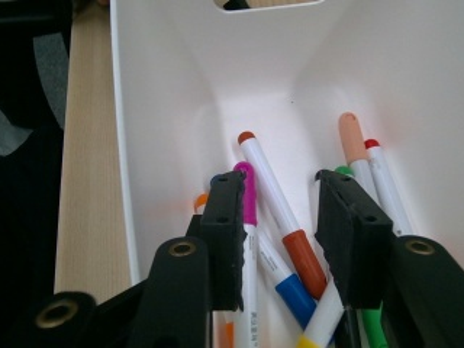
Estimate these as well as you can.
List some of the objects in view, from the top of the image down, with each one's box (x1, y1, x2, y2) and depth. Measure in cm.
1. marker pen: [339, 112, 378, 204]; 24.5 cm
2. marker pen: [238, 132, 326, 299]; 21.3 cm
3. marker pen: [365, 139, 413, 236]; 23.1 cm
4. marker pen: [310, 165, 361, 348]; 18.7 cm
5. marker pen: [258, 233, 316, 329]; 20.0 cm
6. marker pen: [296, 278, 344, 348]; 18.3 cm

